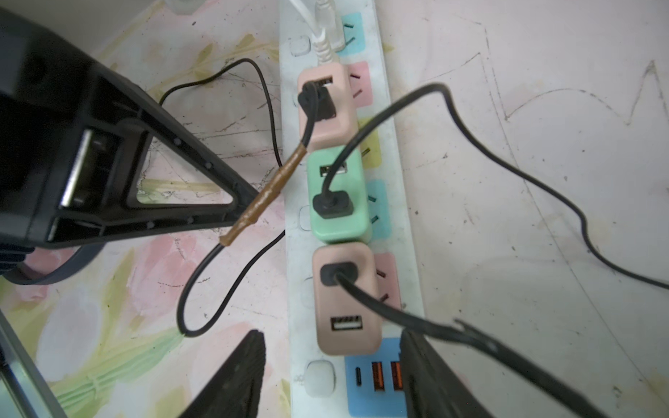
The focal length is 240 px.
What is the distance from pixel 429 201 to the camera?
178 mm

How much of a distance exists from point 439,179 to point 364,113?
0.232 ft

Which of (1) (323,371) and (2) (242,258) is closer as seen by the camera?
(1) (323,371)

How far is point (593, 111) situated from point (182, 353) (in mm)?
339

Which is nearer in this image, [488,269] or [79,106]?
[79,106]

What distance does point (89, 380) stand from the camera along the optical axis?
0.187 metres

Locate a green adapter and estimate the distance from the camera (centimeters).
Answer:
[340, 230], 10.9 centimeters

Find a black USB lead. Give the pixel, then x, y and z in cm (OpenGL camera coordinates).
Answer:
(331, 206), at (-0.1, 0.1, -10.4)

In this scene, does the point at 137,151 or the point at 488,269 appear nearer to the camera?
the point at 137,151

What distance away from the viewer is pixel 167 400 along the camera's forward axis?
17.5 cm

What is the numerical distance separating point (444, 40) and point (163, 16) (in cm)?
30.0

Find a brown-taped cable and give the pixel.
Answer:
(267, 194)

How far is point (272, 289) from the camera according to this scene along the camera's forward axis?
0.594ft

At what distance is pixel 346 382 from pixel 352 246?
0.076 metres

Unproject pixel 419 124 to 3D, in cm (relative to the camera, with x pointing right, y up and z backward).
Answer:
(6.6, 6.2, -19.1)

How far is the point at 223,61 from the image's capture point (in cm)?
23.6

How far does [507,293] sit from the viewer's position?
0.523ft

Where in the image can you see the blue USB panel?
[361,403]

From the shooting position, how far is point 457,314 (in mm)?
161

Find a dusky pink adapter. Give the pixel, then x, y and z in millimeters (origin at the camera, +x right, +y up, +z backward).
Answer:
[327,304], at (-3, -37, -102)

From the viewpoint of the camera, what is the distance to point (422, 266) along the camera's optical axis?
0.170 m

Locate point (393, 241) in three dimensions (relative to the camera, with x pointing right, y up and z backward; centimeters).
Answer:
(3.5, -1.8, -14.5)
